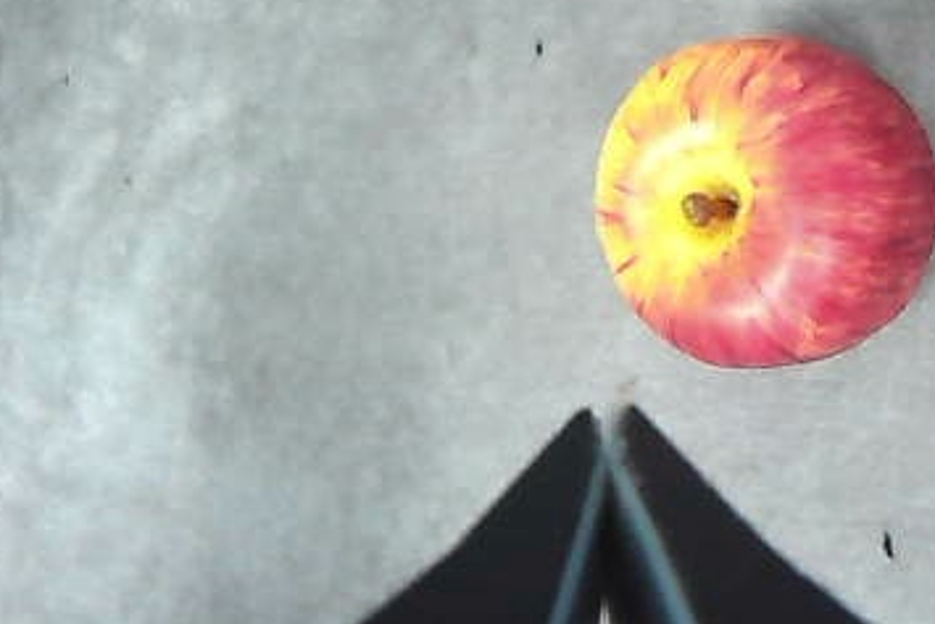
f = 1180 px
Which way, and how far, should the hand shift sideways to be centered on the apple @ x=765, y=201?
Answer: right: 3.1 cm
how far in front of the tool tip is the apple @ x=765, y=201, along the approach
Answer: 10.6 cm
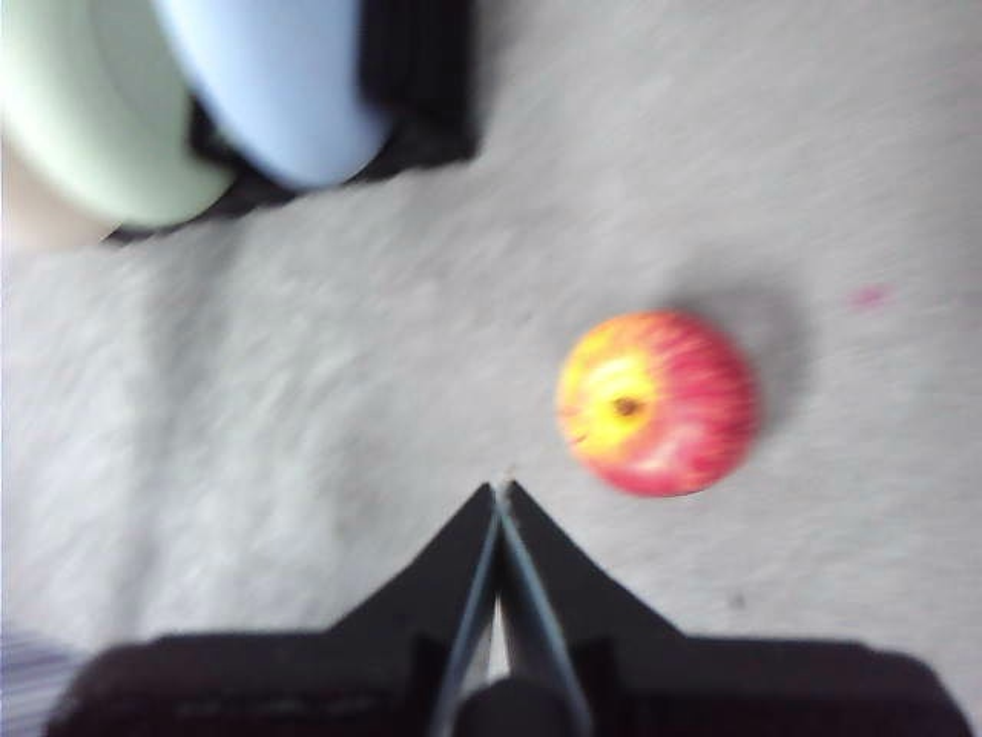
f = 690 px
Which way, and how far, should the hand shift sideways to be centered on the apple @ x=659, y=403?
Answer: right: 5.6 cm
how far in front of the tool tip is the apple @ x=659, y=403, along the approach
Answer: 11.0 cm
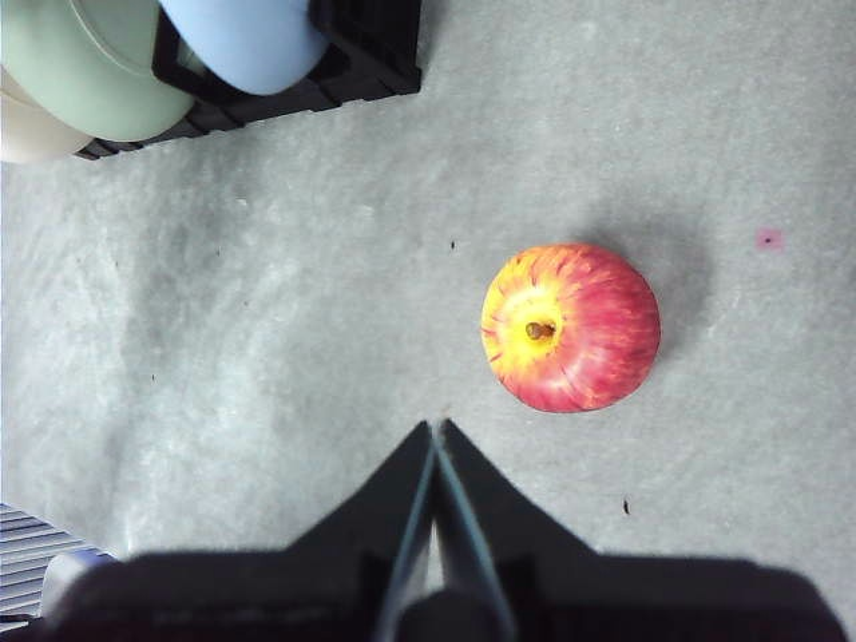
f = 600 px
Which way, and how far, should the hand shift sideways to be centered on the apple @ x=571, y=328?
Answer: right: 5.2 cm
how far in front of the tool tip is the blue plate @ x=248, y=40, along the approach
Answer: 20.2 cm
